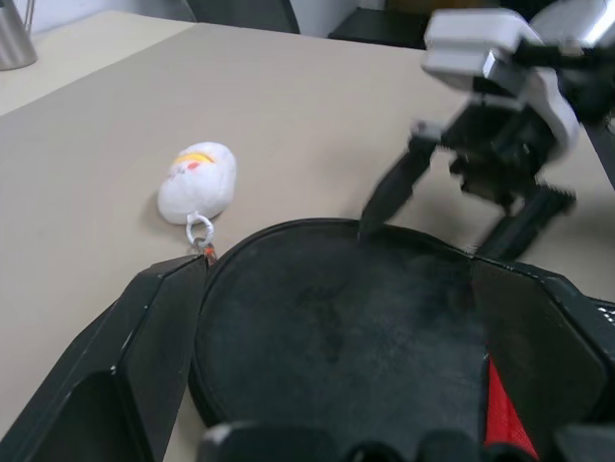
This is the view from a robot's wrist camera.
(1) distance from the surface at (95,355) to the surface at (411,252)? Answer in cm. Roughly is fine. Reply in plain English.
Solution: 23 cm
(2) Please determine how far apart the surface at (439,339) and the surface at (496,55) are. Answer in cm. Roughly is fine. Reply in plain English.
Solution: Looks like 14 cm.
(3) Distance between the surface at (581,306) and the surface at (462,18) please
Answer in cm. Roughly is fine. Reply in plain English.
Solution: That's roughly 14 cm.
